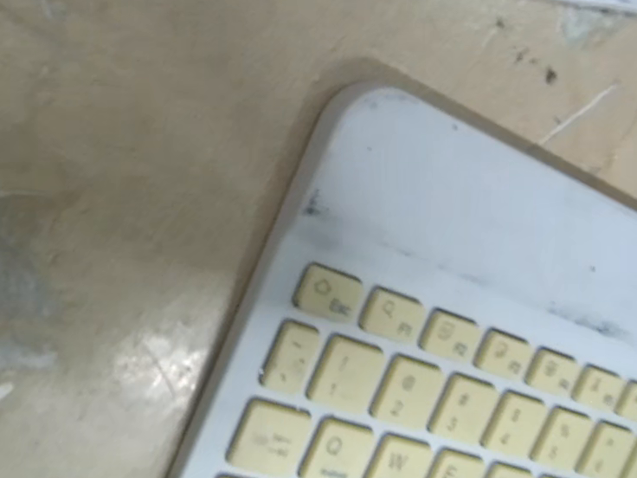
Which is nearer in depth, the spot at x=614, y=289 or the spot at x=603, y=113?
spot at x=603, y=113
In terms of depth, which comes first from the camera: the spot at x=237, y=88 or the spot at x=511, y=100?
spot at x=237, y=88
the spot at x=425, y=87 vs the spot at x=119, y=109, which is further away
spot at x=425, y=87
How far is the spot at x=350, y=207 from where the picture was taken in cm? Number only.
12.2
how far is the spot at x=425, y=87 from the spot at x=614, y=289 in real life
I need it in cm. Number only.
7.8
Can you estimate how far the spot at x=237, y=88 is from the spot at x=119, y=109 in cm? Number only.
2.2
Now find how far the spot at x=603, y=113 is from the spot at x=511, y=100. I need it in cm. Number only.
2.6
